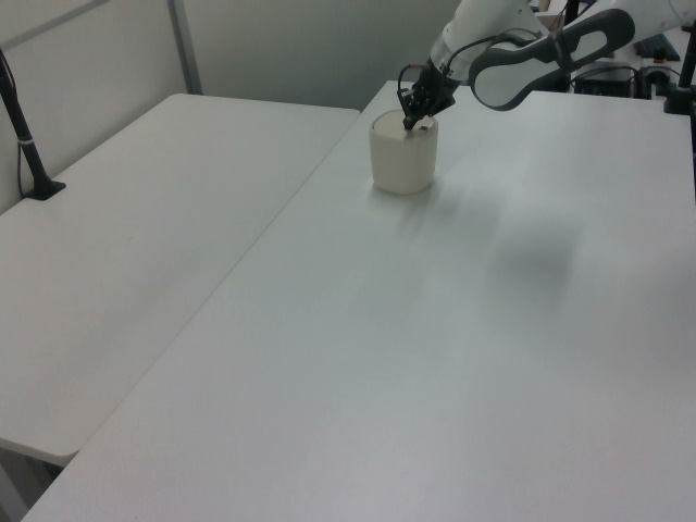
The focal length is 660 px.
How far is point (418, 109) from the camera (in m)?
1.279
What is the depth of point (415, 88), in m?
1.242
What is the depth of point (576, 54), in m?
0.962
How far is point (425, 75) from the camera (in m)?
1.210
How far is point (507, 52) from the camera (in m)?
1.022
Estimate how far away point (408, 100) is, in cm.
125.5
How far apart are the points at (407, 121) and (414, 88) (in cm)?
9.2
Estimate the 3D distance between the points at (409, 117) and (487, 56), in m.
0.301
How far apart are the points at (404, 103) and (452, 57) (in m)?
0.148
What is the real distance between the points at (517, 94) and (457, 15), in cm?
18.1
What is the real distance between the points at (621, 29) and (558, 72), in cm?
10.3
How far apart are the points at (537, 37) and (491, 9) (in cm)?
9.1
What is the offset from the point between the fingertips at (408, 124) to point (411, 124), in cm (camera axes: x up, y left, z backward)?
-0.3, -0.5, 1.7
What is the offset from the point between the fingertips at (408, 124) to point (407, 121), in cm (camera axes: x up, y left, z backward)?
0.2, 0.4, 2.4
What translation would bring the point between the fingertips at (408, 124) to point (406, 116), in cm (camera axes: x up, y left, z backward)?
1.0, 0.6, 2.3
